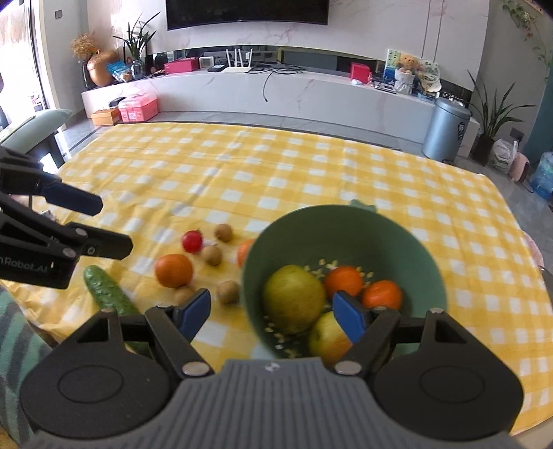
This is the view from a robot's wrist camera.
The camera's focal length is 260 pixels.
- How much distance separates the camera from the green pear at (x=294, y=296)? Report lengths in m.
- Estimated at 0.224 m.
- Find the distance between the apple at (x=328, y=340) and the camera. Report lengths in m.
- 0.202 m or so.
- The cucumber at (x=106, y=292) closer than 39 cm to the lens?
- yes
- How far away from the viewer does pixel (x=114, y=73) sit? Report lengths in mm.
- 1639 mm, roughly.
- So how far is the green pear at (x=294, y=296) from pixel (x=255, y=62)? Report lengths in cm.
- Roughly 193.5 cm in a straight line.
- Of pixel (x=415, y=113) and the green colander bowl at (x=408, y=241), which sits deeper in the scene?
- Pixel (x=415, y=113) is the farther one.
